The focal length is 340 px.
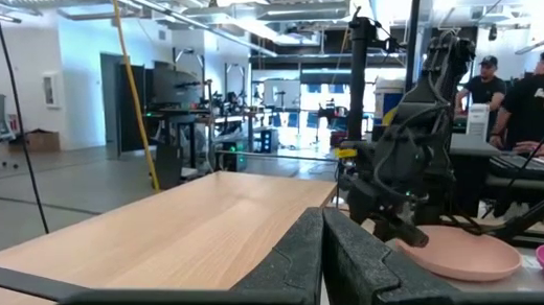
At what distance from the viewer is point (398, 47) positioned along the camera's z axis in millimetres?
1182

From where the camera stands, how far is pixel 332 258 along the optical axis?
0.279 ft

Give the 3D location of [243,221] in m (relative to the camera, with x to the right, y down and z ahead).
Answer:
(-0.028, 0.069, 0.332)

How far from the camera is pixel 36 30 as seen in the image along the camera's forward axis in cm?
533.8

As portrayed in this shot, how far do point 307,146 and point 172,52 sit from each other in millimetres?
2504

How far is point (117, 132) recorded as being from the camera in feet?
17.051

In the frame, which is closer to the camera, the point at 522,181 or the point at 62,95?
the point at 522,181

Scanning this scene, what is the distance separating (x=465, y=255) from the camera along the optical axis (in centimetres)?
56.0

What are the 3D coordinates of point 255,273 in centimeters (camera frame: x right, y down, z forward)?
(-0.3, 2.3, 6.5)

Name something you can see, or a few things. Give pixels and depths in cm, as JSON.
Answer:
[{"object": "table", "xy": [195, 229], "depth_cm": 31.1}]

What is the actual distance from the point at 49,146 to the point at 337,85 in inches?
179.30

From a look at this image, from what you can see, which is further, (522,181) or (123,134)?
(123,134)

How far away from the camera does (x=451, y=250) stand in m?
0.578

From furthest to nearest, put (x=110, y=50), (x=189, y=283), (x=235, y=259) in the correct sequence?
(x=110, y=50) > (x=235, y=259) > (x=189, y=283)

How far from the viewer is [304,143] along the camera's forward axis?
4.735 metres

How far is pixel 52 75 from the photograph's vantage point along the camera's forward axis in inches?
213.42

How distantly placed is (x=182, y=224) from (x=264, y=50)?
495.7 cm

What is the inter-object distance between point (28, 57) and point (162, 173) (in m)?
3.320
